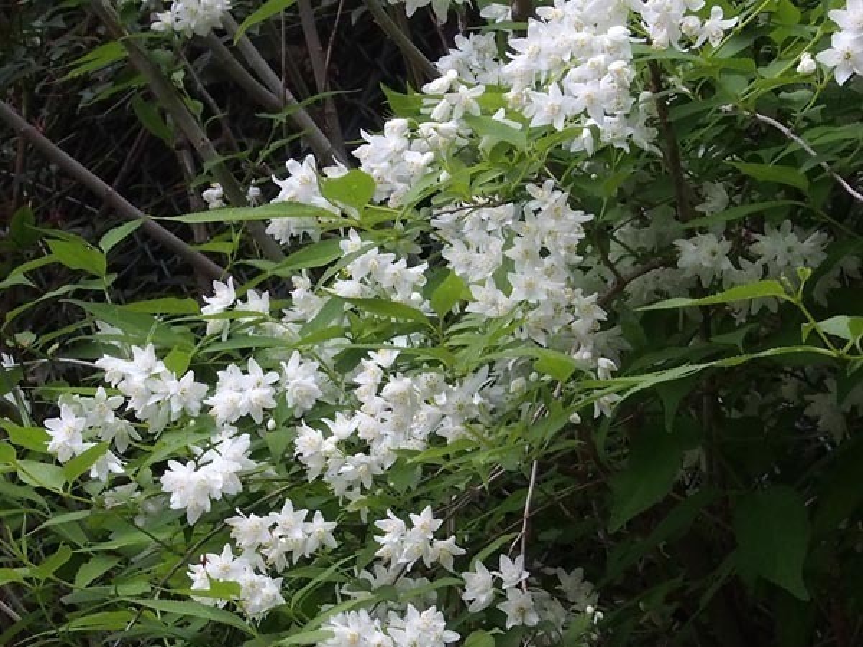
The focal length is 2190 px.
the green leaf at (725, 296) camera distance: 3.9 feet.
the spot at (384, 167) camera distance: 4.7 feet.
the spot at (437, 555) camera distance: 4.6 feet.
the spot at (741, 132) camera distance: 4.8 feet.
